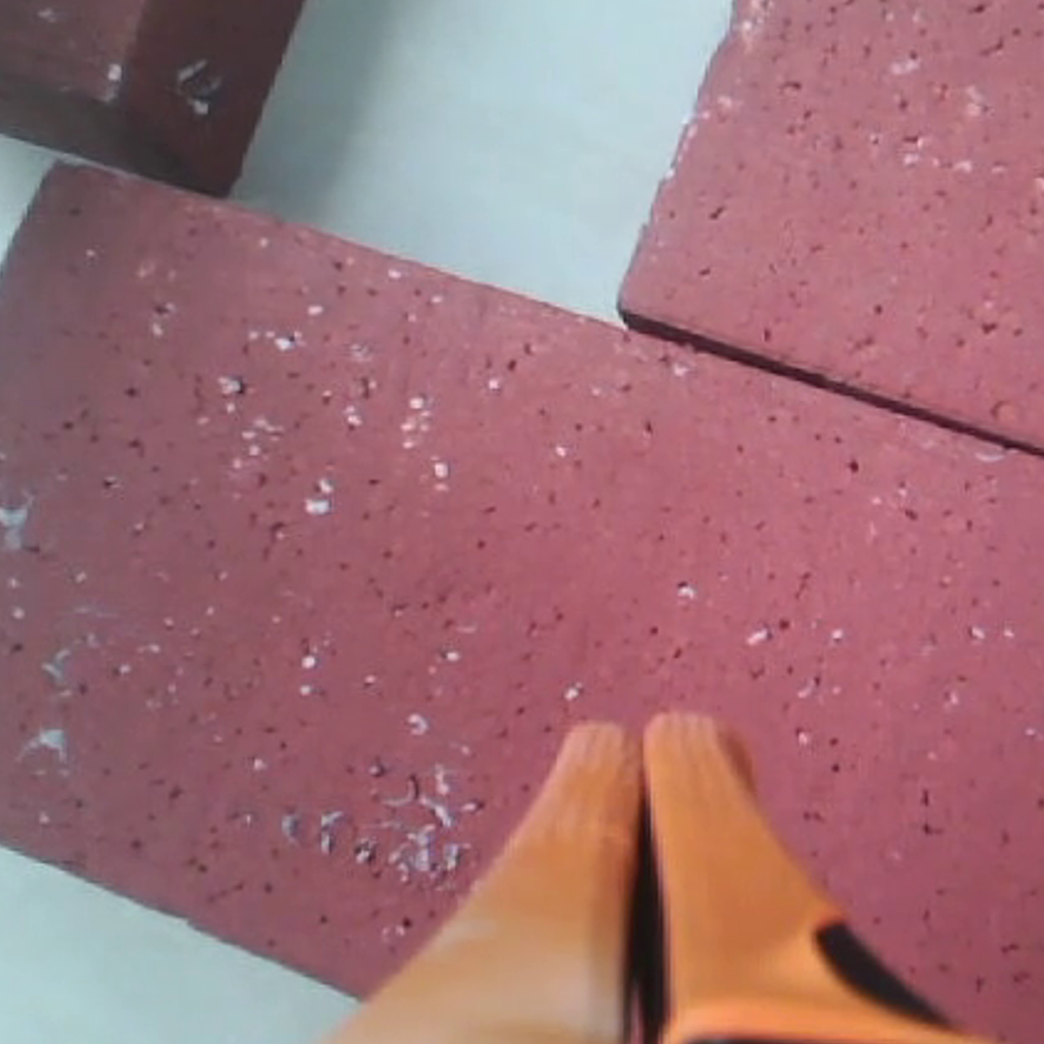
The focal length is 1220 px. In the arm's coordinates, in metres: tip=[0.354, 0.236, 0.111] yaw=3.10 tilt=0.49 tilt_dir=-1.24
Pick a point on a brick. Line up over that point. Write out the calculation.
Brick: pixel (293, 525)
Where the gripper would land: (734, 736)
Offset right in the image ≈ -0.076 m
Offset up in the image ≈ 0.033 m
Image right, in the arm's axes = (cos(yaw), sin(yaw)) = (cos(3.10), sin(3.10)) = (-0.999, 0.042)
Image up, in the arm's axes = (-sin(yaw), cos(yaw)) = (-0.042, -0.999)
Move = offset right · image right + offset up · image up = -0.076 · (-0.999, 0.042) + 0.033 · (-0.042, -0.999) = (0.075, -0.036) m
Goal = tip + move = (0.354, 0.236) + (0.075, -0.036) = (0.429, 0.200) m
Distance to move = √(0.075² + (-0.036)²) = 0.083 m
Already lined up (within 0.02 m)? 0.083 ≥ 0.02, so no
